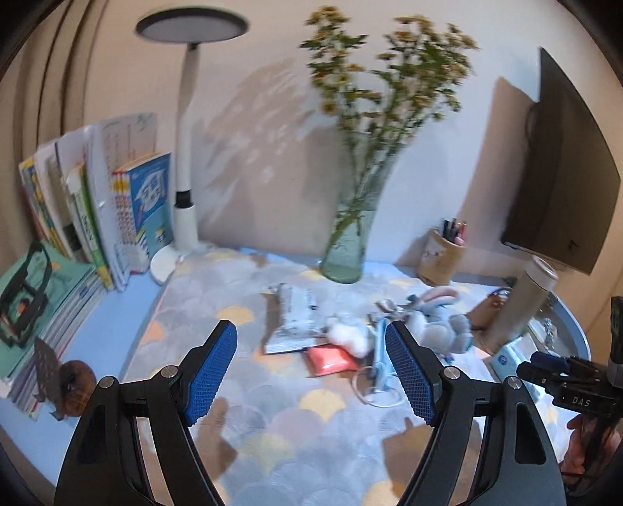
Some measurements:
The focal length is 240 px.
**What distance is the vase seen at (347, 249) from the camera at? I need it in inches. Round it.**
18 inches

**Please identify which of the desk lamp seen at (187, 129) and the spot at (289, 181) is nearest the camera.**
the desk lamp seen at (187, 129)

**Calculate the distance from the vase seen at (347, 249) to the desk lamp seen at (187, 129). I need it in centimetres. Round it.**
38 centimetres

